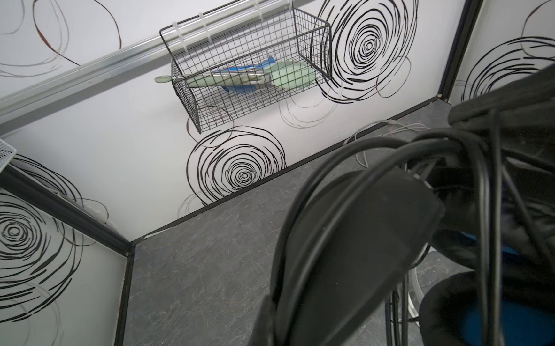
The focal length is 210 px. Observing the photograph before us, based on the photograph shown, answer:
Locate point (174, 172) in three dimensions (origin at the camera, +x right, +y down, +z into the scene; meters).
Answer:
(-0.299, 0.000, 0.635)

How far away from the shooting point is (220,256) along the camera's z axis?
22.19 inches

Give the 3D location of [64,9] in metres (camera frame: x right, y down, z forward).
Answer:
(-0.357, -0.256, 0.382)

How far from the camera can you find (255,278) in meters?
0.500

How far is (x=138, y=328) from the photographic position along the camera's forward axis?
0.496 meters

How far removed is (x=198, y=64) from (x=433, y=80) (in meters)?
0.758

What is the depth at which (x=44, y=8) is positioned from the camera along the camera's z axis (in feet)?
1.228

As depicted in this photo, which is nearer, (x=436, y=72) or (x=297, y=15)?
(x=297, y=15)

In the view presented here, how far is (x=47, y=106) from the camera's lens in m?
0.453

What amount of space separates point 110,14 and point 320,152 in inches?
23.52

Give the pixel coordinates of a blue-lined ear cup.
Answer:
(510, 322)

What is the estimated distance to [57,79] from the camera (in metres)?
0.398

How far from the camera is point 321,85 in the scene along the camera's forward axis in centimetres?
62.2

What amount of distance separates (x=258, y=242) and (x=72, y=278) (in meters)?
0.448

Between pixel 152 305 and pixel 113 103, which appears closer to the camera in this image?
pixel 113 103

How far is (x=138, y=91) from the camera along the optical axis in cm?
48.9

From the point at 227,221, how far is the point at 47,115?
44.5cm
